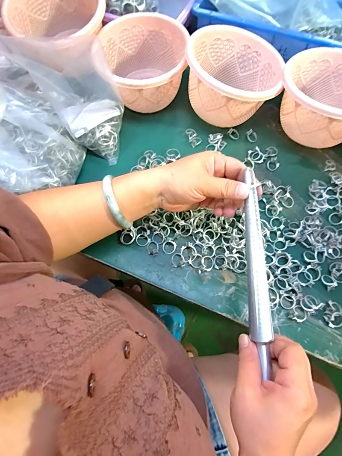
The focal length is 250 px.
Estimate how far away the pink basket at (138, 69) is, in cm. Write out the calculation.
Edge pixels: (144, 12), (144, 113)
Physical size ≈ 16.7 cm
Size in the image = 113 - 12 = 101 px
Distance = focal length × physical size / size in the image = 250 × 16.7 / 101 = 41.3 cm
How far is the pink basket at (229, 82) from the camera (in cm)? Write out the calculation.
Edge pixels: (231, 25), (231, 127)
Physical size ≈ 15.9 cm
Size in the image = 127 - 25 = 102 px
Distance = focal length × physical size / size in the image = 250 × 15.9 / 102 = 39.0 cm
